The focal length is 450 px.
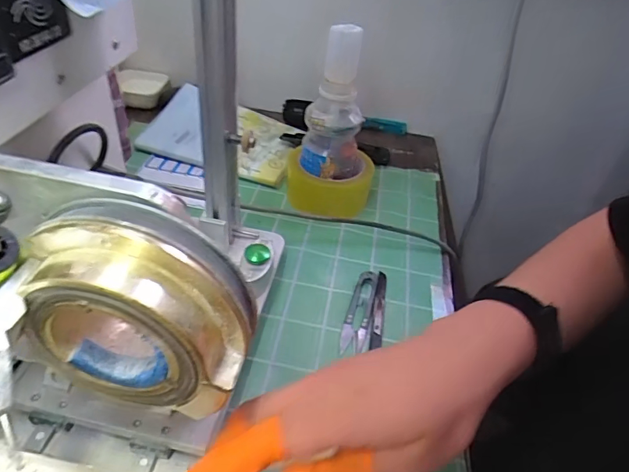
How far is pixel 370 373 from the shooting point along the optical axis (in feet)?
0.822

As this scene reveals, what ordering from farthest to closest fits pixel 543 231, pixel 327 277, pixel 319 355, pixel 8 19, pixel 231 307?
pixel 543 231
pixel 327 277
pixel 319 355
pixel 8 19
pixel 231 307

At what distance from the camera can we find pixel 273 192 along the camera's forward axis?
1.851 feet

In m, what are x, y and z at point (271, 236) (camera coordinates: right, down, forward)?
(-0.045, 0.000, 0.469)

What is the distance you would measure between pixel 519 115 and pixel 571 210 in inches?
7.79

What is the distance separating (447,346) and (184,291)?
164 millimetres

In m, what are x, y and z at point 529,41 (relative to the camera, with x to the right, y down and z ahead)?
(0.281, -0.255, 0.597)

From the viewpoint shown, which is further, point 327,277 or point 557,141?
point 557,141

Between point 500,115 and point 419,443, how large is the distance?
0.565 m

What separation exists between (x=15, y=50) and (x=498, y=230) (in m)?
0.717

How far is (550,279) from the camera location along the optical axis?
34.6 centimetres

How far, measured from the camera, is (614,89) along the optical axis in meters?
0.650

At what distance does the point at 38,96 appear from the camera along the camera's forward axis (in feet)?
0.895

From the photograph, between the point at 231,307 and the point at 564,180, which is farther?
the point at 564,180

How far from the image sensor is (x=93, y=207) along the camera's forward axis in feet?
0.684

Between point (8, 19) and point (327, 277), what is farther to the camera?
point (327, 277)

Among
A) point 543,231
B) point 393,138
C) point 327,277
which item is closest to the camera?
point 327,277

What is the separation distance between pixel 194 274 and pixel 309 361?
215 millimetres

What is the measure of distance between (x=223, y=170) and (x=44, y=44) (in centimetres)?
17.2

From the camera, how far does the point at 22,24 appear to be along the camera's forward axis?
0.250 metres

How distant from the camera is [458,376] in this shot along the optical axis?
0.835 feet

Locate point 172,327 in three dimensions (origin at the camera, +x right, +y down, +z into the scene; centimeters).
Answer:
(-6.1, 3.9, 19.3)

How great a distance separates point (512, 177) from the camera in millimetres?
735
